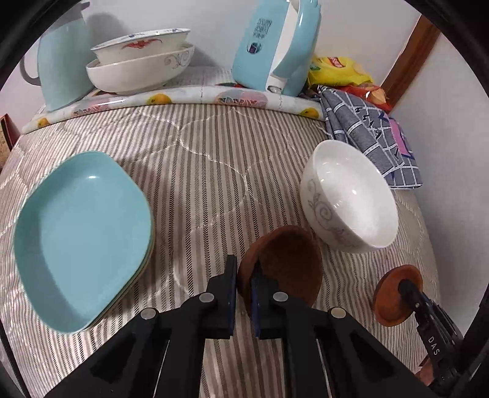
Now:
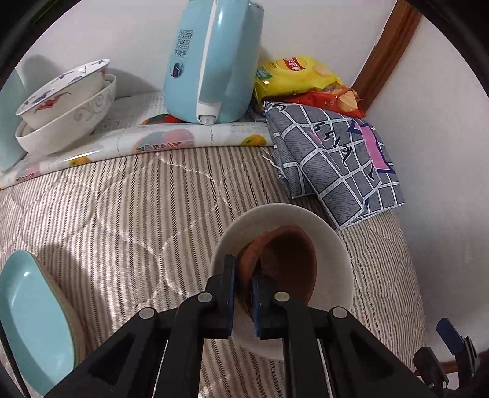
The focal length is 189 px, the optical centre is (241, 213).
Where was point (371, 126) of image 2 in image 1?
[395, 120]
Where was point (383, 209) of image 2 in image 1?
[405, 185]
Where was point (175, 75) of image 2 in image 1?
[251, 51]
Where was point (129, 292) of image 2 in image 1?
[214, 201]
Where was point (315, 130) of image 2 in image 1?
[356, 112]
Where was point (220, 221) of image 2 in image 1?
[292, 160]
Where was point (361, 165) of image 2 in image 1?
[389, 146]
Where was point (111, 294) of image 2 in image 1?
[194, 202]
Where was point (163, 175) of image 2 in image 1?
[242, 122]
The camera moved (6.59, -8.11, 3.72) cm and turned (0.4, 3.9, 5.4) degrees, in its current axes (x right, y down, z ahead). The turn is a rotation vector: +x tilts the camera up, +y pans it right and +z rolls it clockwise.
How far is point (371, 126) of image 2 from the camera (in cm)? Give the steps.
In image 1: (395, 120)
Lens distortion: too large to triangulate
Depth ~ 30.3 cm
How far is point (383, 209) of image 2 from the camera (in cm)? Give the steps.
In image 1: (405, 185)
Lens distortion: too large to triangulate
Depth ~ 26.9 cm
